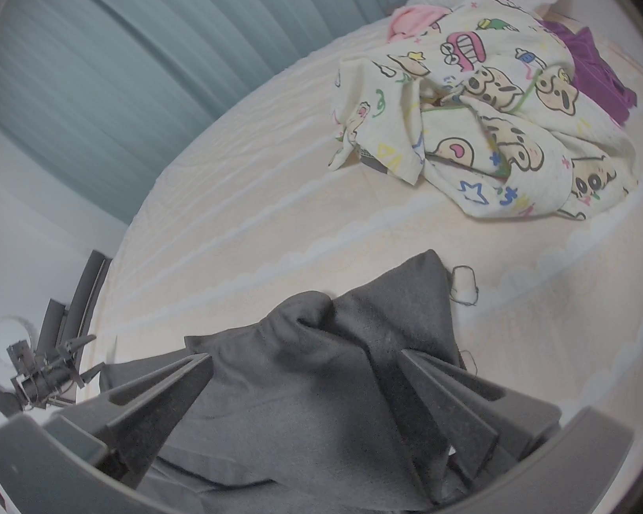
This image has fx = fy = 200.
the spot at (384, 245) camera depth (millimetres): 139
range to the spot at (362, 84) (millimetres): 132
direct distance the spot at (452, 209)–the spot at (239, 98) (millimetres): 1462
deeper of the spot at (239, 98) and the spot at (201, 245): spot at (239, 98)
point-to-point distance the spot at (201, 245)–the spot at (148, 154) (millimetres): 1702
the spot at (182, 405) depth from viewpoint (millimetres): 57
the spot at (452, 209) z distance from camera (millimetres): 126
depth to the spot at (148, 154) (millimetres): 1174
